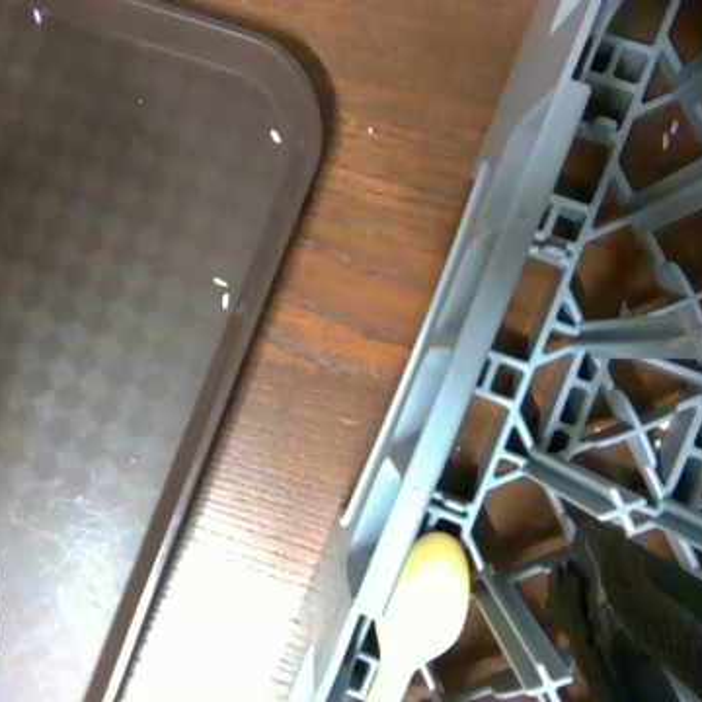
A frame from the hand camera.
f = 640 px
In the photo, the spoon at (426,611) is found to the right of the gripper.
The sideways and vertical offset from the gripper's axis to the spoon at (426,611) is 6.0cm right and 11.9cm down.
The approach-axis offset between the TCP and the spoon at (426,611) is 10.5cm.
